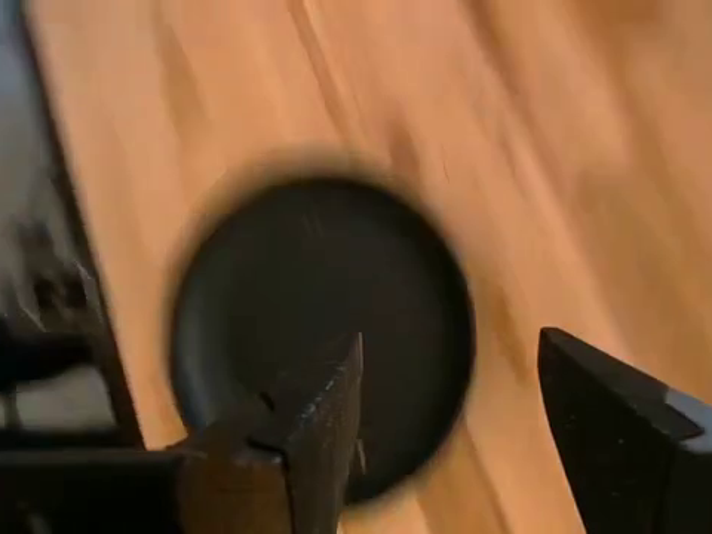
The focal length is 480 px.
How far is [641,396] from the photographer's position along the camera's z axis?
0.068 meters

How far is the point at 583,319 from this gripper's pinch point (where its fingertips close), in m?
0.159

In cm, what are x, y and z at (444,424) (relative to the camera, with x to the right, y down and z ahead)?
(4.9, 8.7, 26.3)

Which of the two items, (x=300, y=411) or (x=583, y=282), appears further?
(x=583, y=282)

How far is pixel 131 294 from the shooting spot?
378 millimetres

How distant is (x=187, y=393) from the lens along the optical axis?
336mm

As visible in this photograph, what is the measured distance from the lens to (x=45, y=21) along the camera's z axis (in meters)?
0.450

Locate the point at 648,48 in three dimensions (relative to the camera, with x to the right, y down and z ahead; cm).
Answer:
(15.0, -11.3, 23.2)

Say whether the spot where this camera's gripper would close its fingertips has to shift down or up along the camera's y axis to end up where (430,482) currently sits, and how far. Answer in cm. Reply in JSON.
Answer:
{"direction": "down", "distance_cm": 10.2}

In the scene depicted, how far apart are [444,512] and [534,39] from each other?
0.267m

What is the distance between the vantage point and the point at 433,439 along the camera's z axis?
0.265m

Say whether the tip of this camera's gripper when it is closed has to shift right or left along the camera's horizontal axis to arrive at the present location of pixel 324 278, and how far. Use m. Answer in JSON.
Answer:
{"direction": "left", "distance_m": 0.041}

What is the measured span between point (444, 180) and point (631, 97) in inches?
4.18

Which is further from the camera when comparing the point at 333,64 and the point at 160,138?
the point at 160,138

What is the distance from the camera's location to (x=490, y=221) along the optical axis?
262 millimetres

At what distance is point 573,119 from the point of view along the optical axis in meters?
0.246

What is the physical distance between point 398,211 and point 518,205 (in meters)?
0.070

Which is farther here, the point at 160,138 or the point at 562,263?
the point at 160,138

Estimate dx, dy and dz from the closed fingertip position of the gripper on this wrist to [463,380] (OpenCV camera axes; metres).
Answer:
(0.038, 0.044, 0.153)

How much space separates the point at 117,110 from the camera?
0.402 m

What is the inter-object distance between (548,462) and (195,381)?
227mm

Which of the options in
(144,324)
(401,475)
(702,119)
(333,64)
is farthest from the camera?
(144,324)

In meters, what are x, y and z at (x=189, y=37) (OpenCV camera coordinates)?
(-0.124, -0.172, 0.374)

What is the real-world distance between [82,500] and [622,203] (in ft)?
0.832

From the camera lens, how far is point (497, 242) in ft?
0.850

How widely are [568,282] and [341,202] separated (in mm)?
141

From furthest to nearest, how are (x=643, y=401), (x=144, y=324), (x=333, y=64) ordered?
1. (x=144, y=324)
2. (x=333, y=64)
3. (x=643, y=401)
